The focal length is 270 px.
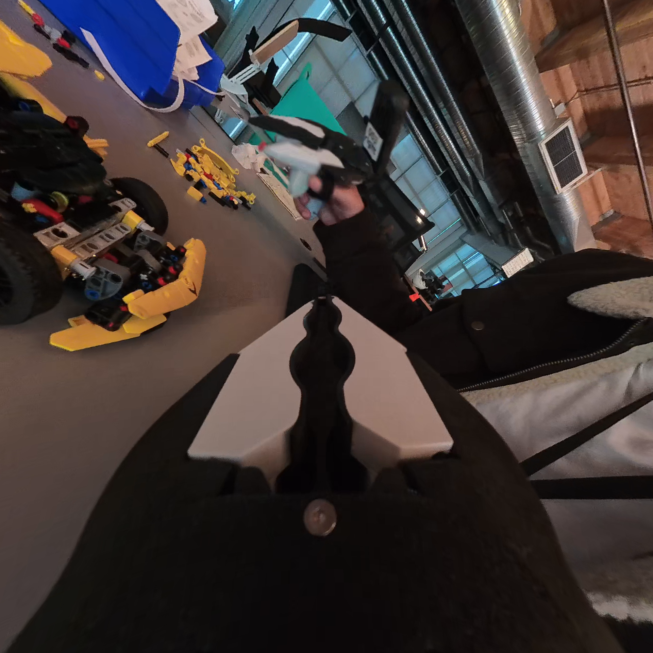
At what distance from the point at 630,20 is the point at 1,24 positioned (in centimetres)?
393.3

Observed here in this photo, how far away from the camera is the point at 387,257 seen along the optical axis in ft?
1.519

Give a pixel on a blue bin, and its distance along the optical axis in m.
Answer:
[123, 46], 0.342 m

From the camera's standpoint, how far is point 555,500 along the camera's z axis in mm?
221

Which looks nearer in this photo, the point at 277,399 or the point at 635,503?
the point at 277,399

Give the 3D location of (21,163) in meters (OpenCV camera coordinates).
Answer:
(-0.131, -0.070, 0.117)

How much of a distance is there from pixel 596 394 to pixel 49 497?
0.383 m

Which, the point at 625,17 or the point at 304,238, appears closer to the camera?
the point at 304,238

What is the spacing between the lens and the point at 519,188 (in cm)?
475.3

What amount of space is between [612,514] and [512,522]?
0.250m

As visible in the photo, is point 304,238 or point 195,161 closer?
point 195,161

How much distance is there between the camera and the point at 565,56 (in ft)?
8.666

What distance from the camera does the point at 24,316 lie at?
0.112 meters

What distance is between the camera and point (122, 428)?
0.429ft

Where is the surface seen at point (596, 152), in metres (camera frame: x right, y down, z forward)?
(3.210, -2.076, 3.263)

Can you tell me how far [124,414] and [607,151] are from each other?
4.921 metres

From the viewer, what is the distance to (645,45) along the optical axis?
241.6cm

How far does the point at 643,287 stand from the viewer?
0.272 m
